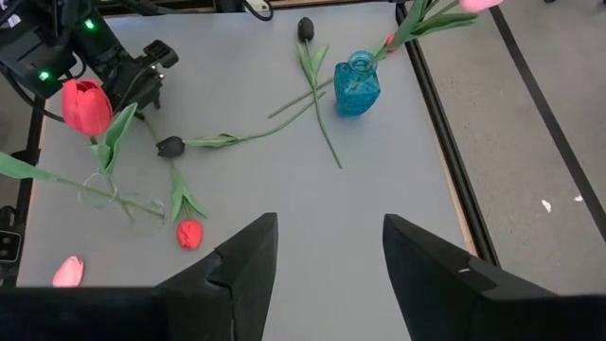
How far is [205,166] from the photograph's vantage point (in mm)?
532

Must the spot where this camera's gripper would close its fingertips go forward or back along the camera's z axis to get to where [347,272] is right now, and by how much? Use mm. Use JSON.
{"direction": "forward", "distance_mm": 373}

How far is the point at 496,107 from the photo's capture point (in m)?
1.621

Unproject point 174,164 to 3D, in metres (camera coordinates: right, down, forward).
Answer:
(-0.224, -0.015, 0.530)

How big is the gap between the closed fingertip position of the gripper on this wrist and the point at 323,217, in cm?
40.7

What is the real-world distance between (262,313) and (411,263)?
43mm

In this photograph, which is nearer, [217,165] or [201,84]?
[217,165]

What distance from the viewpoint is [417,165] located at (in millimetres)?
551

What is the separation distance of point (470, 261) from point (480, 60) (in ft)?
6.669

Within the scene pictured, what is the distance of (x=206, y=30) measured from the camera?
0.633 meters

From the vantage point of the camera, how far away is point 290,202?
1.700ft

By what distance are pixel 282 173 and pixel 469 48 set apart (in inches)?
68.17

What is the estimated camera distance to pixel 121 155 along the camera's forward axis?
53.1cm

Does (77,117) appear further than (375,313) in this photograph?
No

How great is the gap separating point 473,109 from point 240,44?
4.668ft

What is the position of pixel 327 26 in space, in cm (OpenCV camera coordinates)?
(4.9, -30.9, 64.9)

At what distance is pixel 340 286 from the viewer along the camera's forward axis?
47.4 cm

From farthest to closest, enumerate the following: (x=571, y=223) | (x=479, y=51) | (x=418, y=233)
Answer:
(x=479, y=51) > (x=571, y=223) > (x=418, y=233)

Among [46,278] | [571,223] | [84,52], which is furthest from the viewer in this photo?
[571,223]

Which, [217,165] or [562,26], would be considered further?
[562,26]

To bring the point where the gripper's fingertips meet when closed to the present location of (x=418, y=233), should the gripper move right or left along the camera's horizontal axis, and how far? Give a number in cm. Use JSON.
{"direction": "right", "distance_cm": 2.2}

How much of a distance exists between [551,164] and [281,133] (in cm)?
159.0

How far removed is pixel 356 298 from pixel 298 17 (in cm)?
56.6

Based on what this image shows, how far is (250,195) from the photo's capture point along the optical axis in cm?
51.9

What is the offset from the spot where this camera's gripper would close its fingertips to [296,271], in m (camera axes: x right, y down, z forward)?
(-0.022, 0.136, 0.370)

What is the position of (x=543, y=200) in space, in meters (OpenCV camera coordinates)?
(1.135, 0.131, 1.443)

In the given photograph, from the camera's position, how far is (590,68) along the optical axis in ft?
5.736
